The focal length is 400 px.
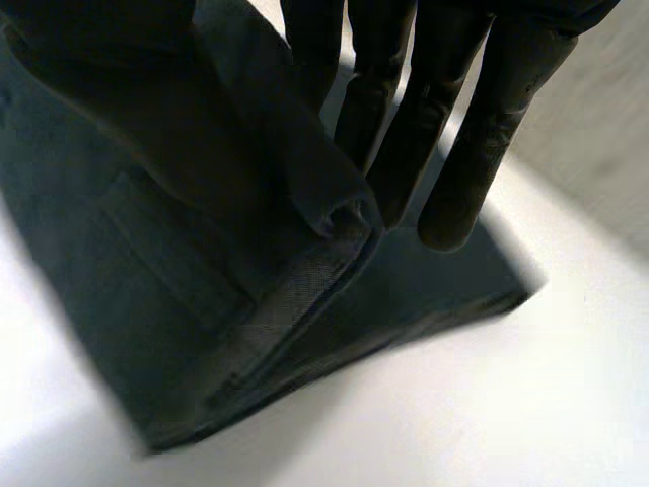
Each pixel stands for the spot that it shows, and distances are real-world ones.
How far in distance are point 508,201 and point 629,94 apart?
0.809ft

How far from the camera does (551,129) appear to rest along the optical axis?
0.60 meters

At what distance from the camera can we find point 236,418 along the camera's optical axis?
15.8cm

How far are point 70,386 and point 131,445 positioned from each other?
3.1cm

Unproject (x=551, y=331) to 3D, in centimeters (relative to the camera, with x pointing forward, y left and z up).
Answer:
(30.8, -17.9, -7.1)

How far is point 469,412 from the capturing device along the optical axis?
0.21 m

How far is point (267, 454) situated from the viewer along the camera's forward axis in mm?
154

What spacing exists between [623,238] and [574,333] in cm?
34.8

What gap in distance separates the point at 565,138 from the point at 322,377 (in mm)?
582

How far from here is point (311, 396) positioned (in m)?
0.18

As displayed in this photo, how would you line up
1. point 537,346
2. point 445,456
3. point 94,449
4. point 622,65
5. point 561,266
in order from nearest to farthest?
point 94,449 < point 445,456 < point 537,346 < point 561,266 < point 622,65

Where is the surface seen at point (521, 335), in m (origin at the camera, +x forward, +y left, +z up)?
(0.286, -0.145, -0.069)

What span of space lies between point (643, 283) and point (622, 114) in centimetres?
23.2

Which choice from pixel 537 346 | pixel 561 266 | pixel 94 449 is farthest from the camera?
pixel 561 266

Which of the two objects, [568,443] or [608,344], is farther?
[608,344]

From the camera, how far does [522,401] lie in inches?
9.43

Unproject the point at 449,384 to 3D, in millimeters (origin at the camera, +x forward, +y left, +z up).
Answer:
(223, -72, -80)

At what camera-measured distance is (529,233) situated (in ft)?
1.41

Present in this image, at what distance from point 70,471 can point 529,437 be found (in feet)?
0.73

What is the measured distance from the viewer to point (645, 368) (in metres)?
0.34

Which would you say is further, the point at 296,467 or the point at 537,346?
the point at 537,346

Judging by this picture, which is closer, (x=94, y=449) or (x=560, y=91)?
(x=94, y=449)

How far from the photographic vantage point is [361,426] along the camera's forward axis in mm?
180
